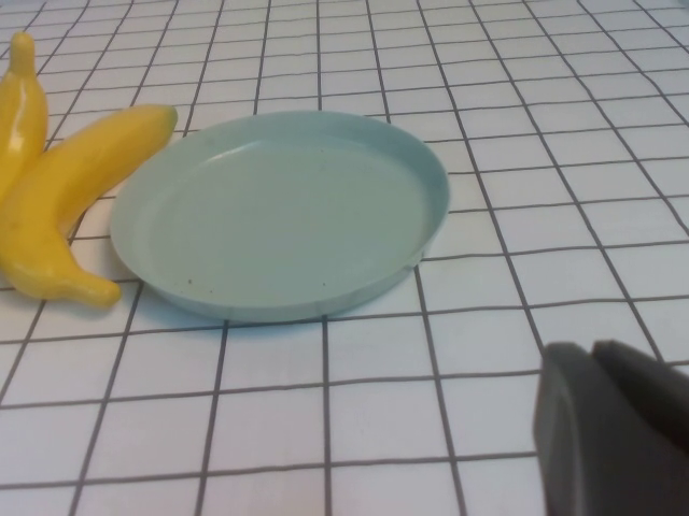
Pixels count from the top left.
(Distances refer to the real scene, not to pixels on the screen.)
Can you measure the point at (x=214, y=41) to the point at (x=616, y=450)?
55.1 cm

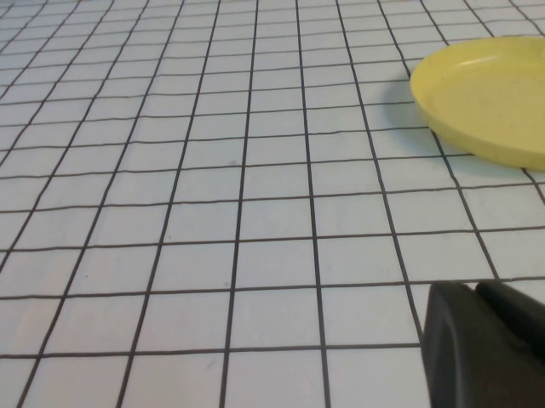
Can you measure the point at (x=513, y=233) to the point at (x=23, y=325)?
28.4 cm

